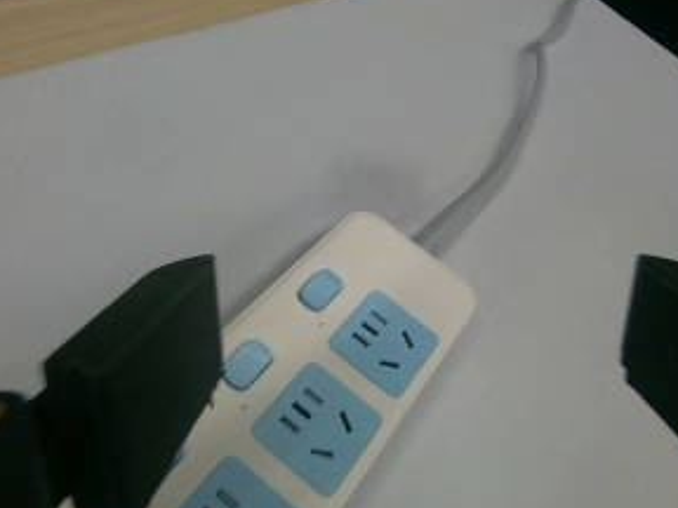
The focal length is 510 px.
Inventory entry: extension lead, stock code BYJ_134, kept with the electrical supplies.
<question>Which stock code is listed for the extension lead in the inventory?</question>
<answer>The extension lead's stock code is BYJ_134.</answer>
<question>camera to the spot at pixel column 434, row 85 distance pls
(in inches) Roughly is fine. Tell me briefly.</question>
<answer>About 14 inches from the camera.</answer>
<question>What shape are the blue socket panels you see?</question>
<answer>They are roughly square, with clipped corners.</answer>
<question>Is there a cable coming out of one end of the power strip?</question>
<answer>Yes, a grey cable comes out of one end of it.</answer>
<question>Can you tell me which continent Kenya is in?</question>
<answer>Kenya is in Africa.</answer>
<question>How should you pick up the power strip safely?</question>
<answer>Grip its body firmly by the sides, keeping clear of the socket slots and not pulling on the cord.</answer>
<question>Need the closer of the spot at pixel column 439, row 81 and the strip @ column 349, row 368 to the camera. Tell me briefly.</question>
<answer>That's the strip @ column 349, row 368.</answer>
